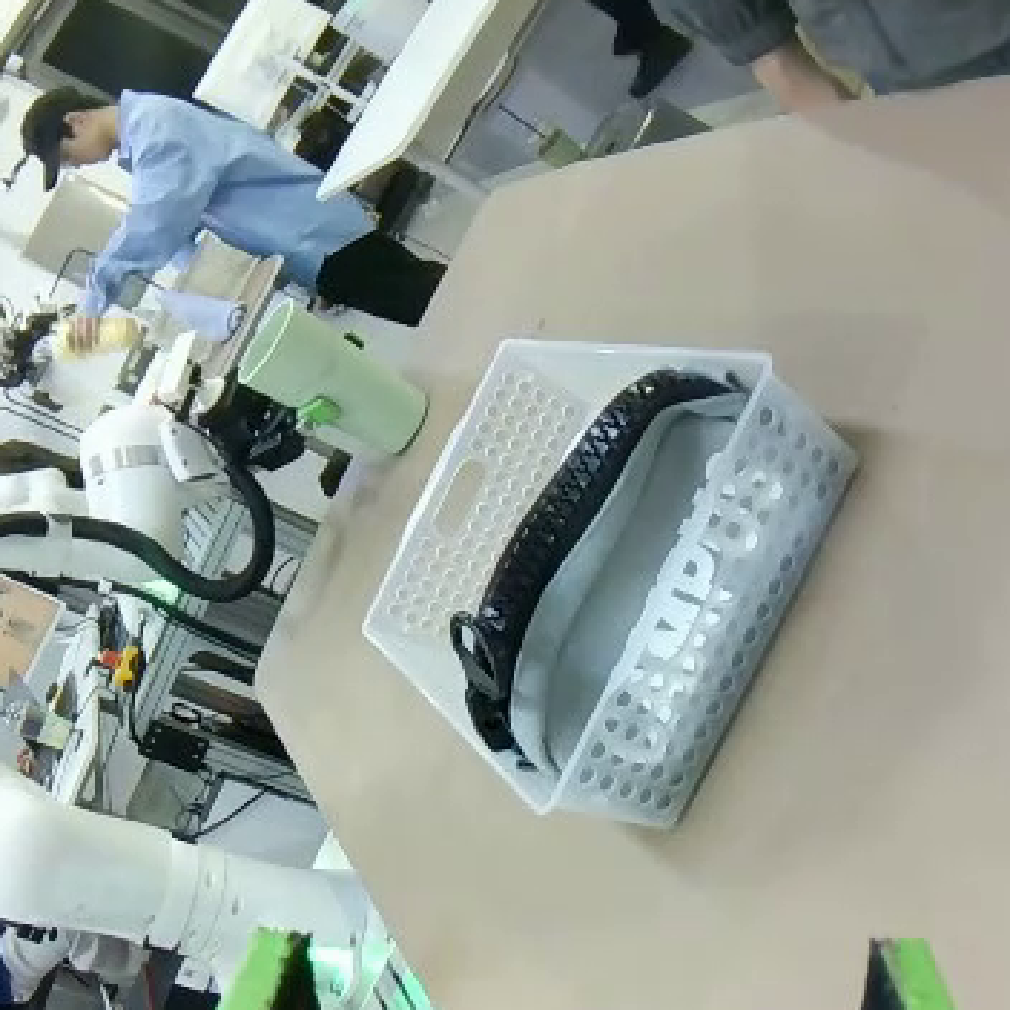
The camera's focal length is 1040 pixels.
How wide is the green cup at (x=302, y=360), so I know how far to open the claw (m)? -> 0.082 metres
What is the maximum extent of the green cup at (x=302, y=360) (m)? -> 0.174 metres
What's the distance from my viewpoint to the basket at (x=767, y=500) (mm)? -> 434 millimetres
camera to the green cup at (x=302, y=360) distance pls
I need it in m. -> 0.883 metres
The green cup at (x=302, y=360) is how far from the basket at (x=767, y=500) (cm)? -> 57.1 centimetres
